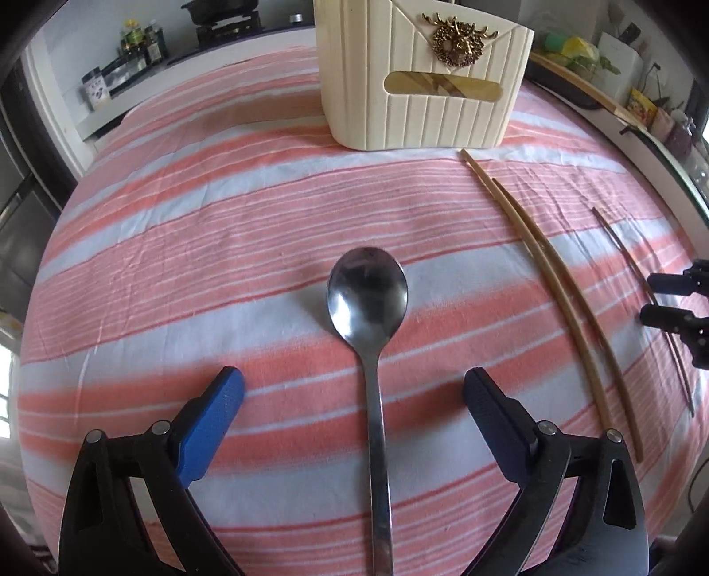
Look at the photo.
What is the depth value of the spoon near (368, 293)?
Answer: 0.111 meters
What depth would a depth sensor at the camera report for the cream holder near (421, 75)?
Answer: 0.136 meters
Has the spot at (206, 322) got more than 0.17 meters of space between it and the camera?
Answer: no
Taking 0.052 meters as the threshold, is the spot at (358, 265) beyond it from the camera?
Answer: yes
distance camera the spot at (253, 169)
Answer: 0.179 meters
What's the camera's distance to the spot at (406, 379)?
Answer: 0.111 meters
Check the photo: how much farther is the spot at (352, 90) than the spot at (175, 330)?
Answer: 0.024 meters
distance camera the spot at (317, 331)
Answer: 0.121 meters
